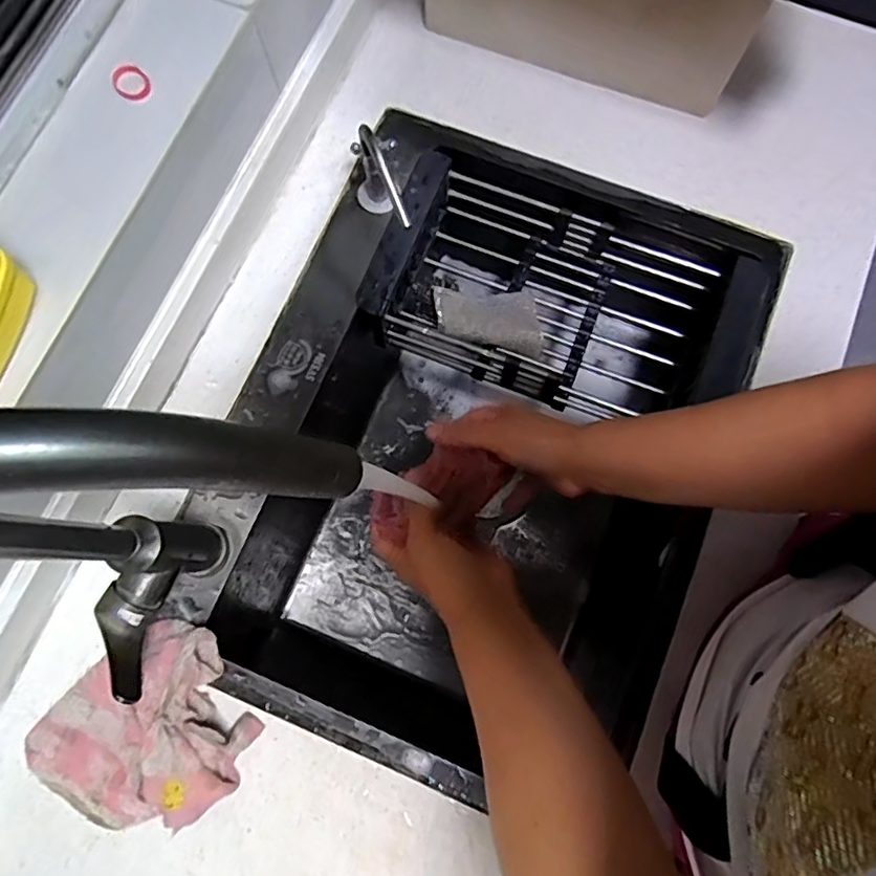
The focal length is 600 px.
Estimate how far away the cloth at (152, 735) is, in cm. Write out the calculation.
Edge pixels: (34, 776), (215, 637)
True size ≈ 18.5 cm
Size in pixels = √((215 − 34)² + (776 − 637)²) = 228 px
Distance = focal length × true size / size in pixels = 600 × 18.5 / 228 = 48.7 cm
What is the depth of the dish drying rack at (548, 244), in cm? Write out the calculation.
Edge pixels: (384, 233), (757, 358)
True size ≈ 41.6 cm
Size in pixels = √((757 − 384)² + (358 − 233)²) = 393 px
Distance = focal length × true size / size in pixels = 600 × 41.6 / 393 = 63.5 cm
